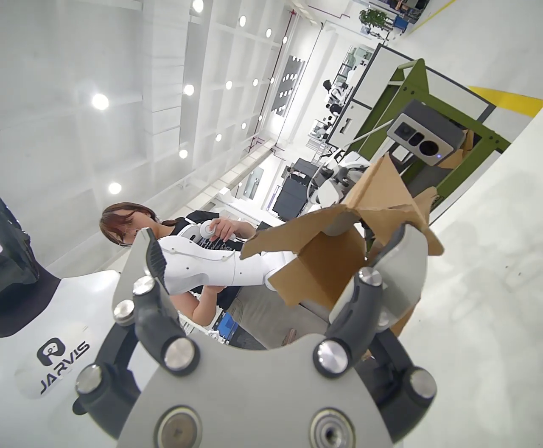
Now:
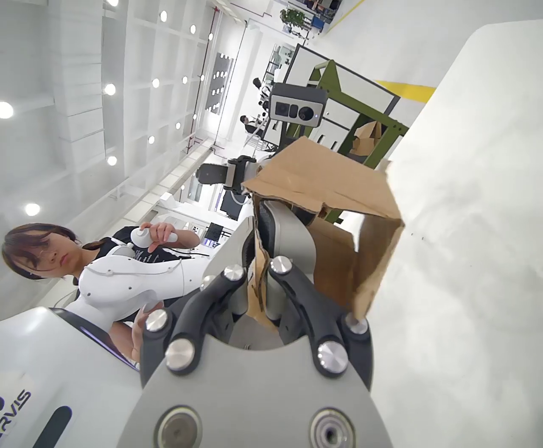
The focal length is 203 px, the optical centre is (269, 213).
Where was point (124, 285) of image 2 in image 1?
[182, 264]
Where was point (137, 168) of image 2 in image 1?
[203, 162]
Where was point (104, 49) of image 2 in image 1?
[188, 52]
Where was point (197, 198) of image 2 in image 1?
[252, 196]
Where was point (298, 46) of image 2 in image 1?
[380, 46]
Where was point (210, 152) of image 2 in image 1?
[270, 152]
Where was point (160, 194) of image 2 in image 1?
[219, 188]
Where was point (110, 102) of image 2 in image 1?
[187, 101]
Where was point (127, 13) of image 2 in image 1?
[210, 19]
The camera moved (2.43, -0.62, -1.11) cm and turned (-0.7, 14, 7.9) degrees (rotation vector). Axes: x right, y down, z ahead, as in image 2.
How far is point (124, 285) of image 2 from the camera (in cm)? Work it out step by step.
In image 1: (182, 264)
Lens distortion: too large to triangulate
Estimated depth ~ 40.0 cm
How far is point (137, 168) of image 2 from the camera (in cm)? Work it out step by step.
In image 1: (203, 162)
Lens distortion: small
Without the rotation = (203, 162) rotated by (0.7, -14, -7.9) degrees = (134, 167)
Shift in x = 134 - 137 = -3 px, too small to triangulate
Estimated depth ~ 451.6 cm
